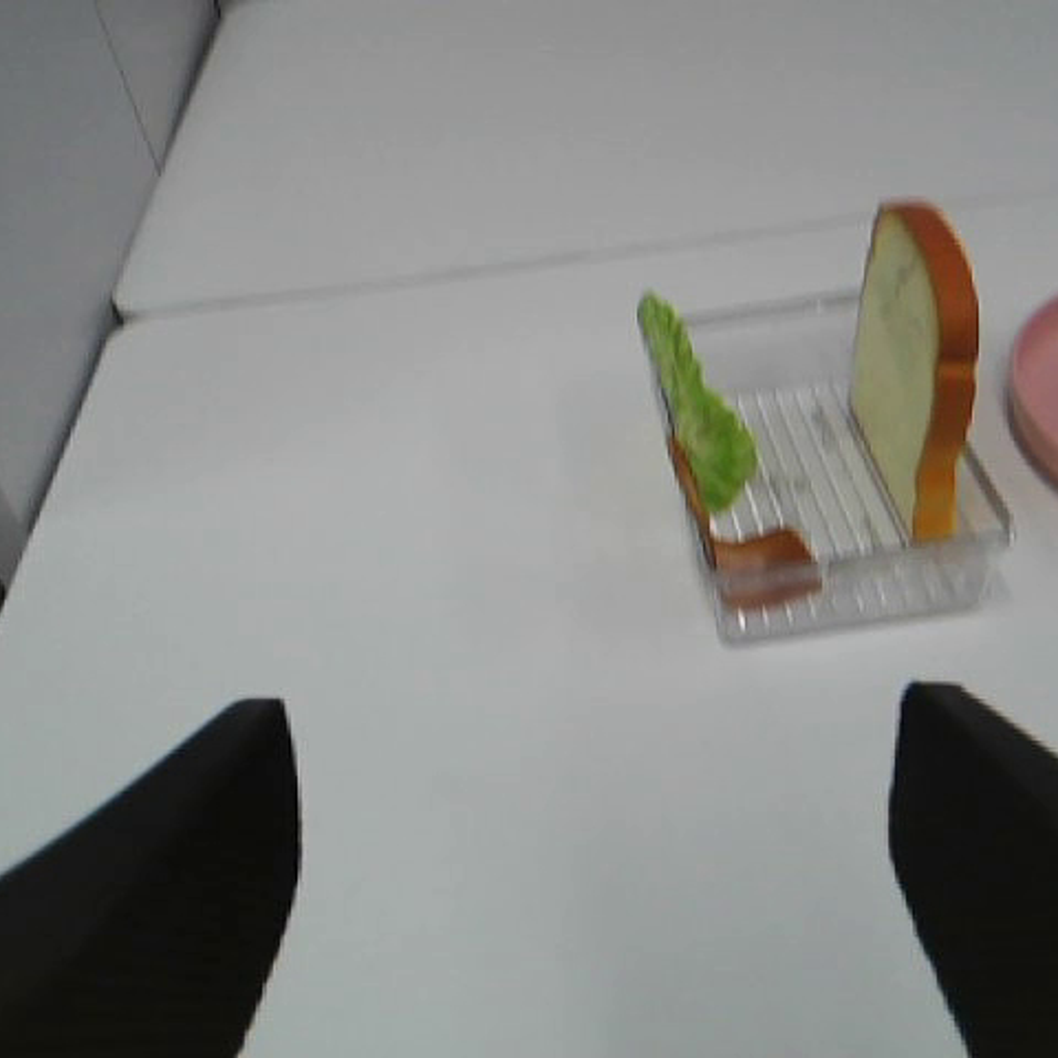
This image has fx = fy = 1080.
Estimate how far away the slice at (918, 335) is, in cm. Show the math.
Physical span ≈ 14.8 cm
Edges: (900, 517), (931, 205)
Apparent span = sqrt((931 - 900)^2 + (517 - 205)^2) = 314 px
Distance from the camera = focal length * physical span / apparent span = 1080 * 14.8 / 314 = 50.9 cm
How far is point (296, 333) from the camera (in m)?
0.708
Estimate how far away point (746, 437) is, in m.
0.578
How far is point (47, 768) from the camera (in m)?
0.481
